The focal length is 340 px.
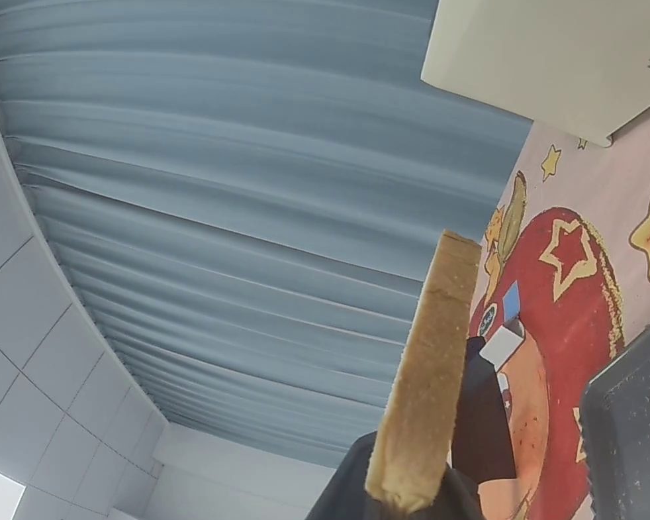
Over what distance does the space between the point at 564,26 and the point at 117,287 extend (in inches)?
89.38

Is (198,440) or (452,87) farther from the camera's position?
(198,440)

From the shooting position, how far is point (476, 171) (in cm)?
88.8

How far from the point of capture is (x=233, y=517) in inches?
123.51

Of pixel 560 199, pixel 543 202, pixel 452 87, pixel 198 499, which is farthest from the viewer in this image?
pixel 198 499

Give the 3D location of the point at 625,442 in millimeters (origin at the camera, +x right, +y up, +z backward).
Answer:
(149, -97, -120)

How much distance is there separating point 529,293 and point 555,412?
12.7cm

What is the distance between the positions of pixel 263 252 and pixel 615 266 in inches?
48.95

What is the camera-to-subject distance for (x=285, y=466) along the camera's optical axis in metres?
3.337

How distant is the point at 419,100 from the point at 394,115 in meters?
0.078

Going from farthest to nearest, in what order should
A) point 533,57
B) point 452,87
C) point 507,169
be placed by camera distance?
point 507,169, point 452,87, point 533,57

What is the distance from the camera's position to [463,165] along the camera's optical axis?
2.910 ft

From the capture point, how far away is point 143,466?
3185 millimetres

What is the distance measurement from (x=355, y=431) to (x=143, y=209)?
1982 millimetres

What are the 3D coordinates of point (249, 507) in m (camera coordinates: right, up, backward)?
(-0.907, -2.586, -3.194)

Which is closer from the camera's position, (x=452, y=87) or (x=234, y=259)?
(x=452, y=87)

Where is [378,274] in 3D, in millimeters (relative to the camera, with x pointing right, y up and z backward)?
(191, -53, -1239)

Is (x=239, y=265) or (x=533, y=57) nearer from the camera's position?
(x=533, y=57)

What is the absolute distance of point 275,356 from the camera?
1876 millimetres

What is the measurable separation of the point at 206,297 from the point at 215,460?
2669mm

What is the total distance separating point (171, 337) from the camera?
6.969ft

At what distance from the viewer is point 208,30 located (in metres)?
0.845

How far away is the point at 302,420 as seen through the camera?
2.442m
